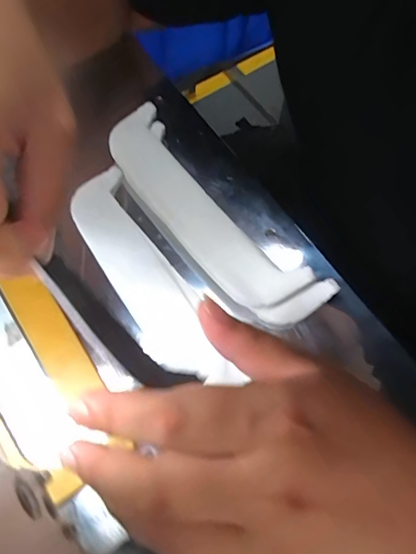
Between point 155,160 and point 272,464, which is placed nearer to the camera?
point 272,464

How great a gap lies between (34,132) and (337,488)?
190 millimetres

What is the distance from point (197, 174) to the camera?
0.350m

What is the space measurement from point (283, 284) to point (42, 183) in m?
0.169

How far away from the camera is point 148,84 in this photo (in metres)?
0.414

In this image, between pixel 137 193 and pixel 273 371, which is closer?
pixel 273 371

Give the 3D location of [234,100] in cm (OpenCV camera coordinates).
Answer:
(5.9, -38.9, 94.1)

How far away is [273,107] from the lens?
1012 millimetres

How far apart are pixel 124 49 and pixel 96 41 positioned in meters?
0.067

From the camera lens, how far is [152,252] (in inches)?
12.77

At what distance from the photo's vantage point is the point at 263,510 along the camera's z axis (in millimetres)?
154

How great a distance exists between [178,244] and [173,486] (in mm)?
202

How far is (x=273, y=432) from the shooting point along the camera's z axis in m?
0.157

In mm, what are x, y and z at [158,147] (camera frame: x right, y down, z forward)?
(-41, -108, 356)

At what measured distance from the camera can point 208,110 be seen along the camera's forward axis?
3.015 feet

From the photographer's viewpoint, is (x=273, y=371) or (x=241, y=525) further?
(x=273, y=371)

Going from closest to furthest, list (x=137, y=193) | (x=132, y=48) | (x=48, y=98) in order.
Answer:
(x=48, y=98) < (x=137, y=193) < (x=132, y=48)

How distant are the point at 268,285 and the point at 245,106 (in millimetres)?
775

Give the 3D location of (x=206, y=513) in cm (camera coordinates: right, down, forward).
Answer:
(-0.1, 8.6, 15.5)

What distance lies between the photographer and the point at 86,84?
0.381 meters

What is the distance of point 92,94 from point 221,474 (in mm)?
356

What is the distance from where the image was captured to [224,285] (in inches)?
11.85

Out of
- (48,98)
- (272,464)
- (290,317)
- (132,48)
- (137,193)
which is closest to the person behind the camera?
(272,464)
